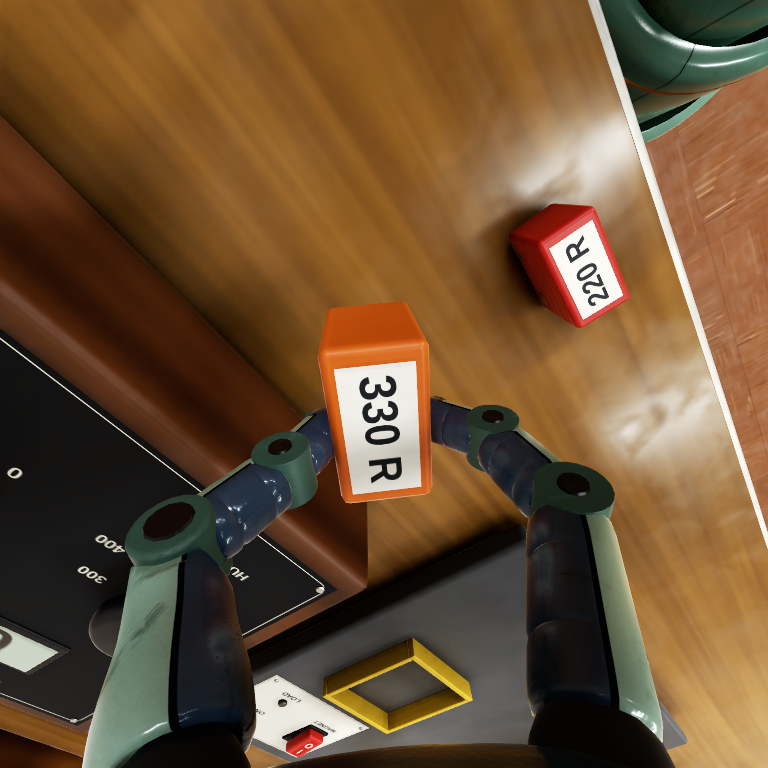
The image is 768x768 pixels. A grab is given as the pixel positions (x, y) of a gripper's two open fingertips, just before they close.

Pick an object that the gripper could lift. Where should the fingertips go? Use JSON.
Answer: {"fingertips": [[507, 292], [605, 227]]}

